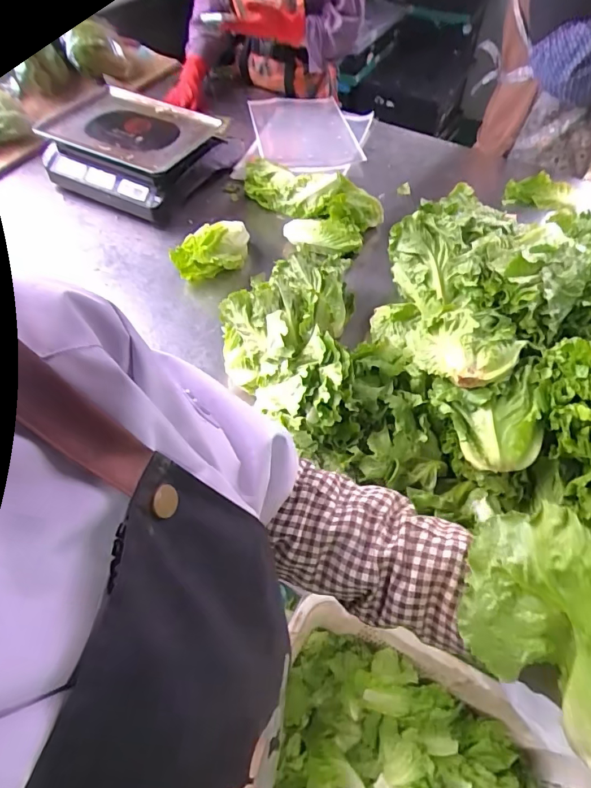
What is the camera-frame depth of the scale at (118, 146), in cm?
93.9
